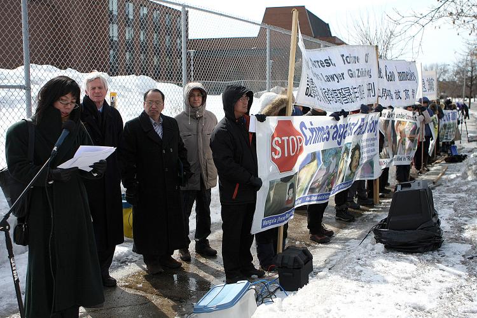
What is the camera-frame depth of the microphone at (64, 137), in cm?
312.1
